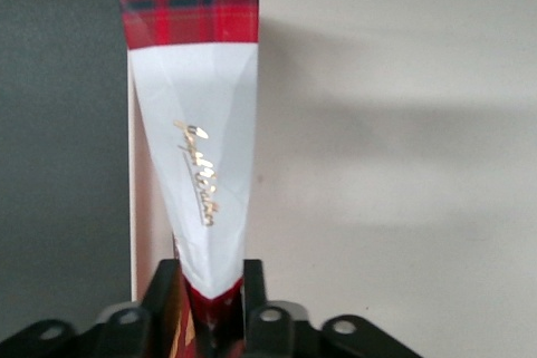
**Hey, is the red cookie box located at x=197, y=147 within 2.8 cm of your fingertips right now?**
no

